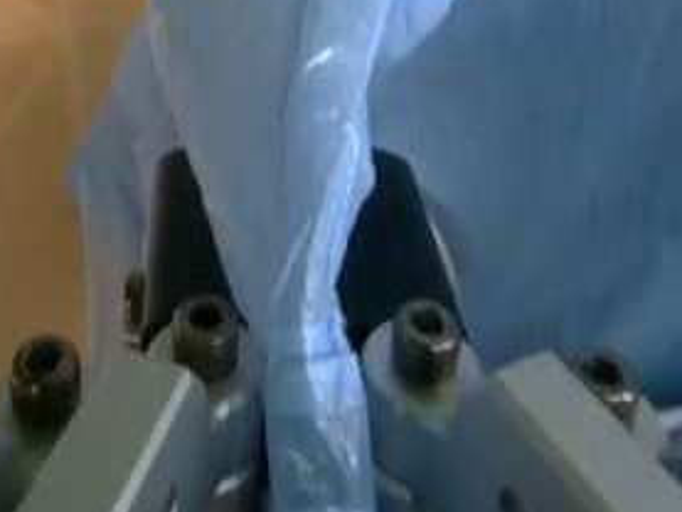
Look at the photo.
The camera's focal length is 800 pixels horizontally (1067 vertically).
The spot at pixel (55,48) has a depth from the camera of 47.7 centimeters.
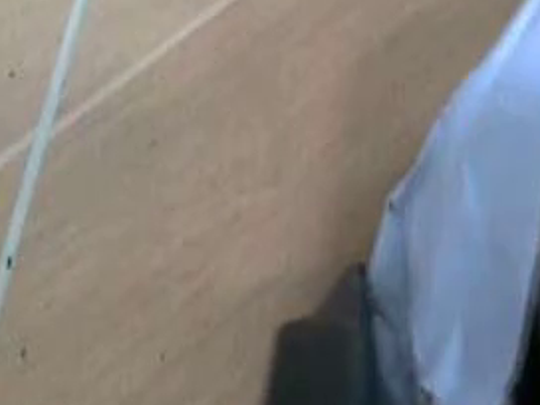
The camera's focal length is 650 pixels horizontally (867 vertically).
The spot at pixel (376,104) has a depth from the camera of 15.6 centimeters.
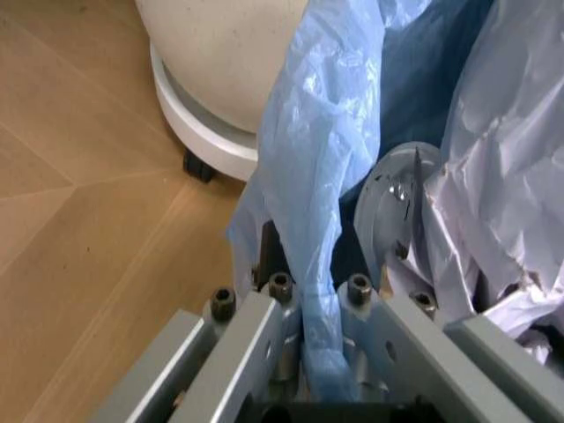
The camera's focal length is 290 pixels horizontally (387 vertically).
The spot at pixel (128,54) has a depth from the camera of 58.5 centimeters.
